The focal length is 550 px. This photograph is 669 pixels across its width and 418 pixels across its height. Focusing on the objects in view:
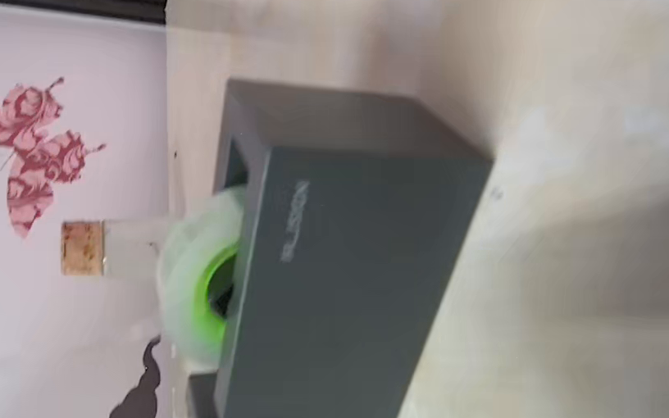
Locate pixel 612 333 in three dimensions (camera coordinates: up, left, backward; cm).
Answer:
(-2.3, -5.3, -10.9)

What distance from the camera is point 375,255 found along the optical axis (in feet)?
0.47

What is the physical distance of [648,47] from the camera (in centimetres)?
10.5

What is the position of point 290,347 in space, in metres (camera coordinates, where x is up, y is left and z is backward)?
(-0.035, 0.013, -0.147)

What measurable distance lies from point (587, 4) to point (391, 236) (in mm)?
62

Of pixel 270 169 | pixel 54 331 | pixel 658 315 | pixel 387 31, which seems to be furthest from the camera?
pixel 54 331

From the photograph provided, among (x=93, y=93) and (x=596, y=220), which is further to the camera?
(x=93, y=93)

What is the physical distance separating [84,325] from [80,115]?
9.72 inches

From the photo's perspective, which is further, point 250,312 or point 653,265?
point 250,312

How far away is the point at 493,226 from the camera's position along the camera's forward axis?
140 millimetres

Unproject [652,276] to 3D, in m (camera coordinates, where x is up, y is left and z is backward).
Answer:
(-0.011, -0.056, -0.103)

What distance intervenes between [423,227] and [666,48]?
2.43 inches

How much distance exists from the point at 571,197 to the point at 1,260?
667 mm

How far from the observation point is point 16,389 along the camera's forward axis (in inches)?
23.39

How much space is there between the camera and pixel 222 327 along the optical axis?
0.15 m

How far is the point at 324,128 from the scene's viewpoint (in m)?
0.14

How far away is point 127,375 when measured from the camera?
64.7 cm

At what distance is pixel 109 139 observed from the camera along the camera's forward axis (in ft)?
2.27

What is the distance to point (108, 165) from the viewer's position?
0.69 m

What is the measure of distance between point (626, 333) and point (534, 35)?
2.49 inches

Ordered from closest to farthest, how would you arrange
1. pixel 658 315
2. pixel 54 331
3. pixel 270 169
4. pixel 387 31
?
pixel 658 315
pixel 270 169
pixel 387 31
pixel 54 331

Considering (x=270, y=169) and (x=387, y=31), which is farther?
(x=387, y=31)
